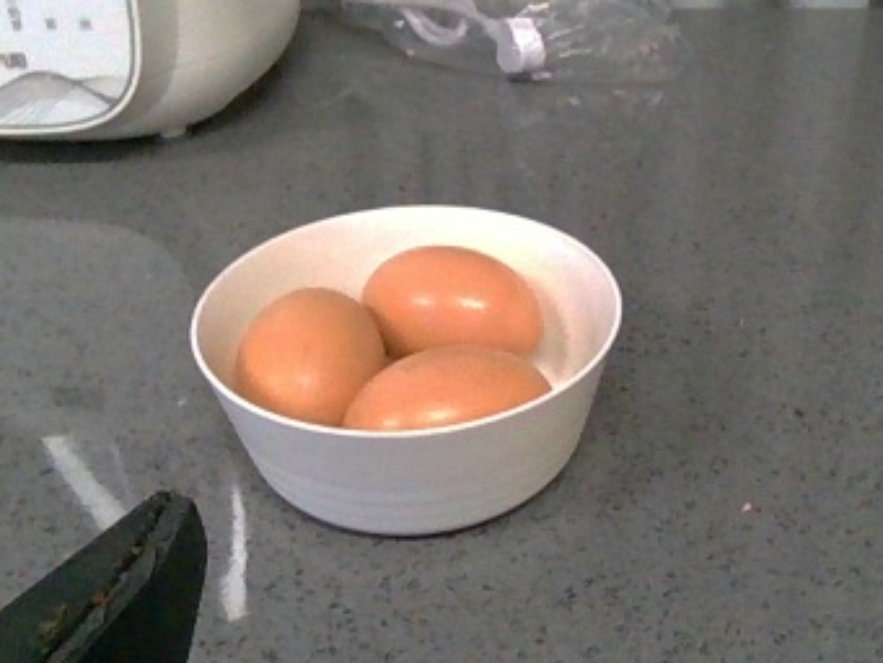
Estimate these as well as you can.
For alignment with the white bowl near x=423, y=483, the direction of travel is left.
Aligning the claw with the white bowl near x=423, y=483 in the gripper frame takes 0.032 m left and 0.096 m down.
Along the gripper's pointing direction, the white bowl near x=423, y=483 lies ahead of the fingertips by 0.117 m.
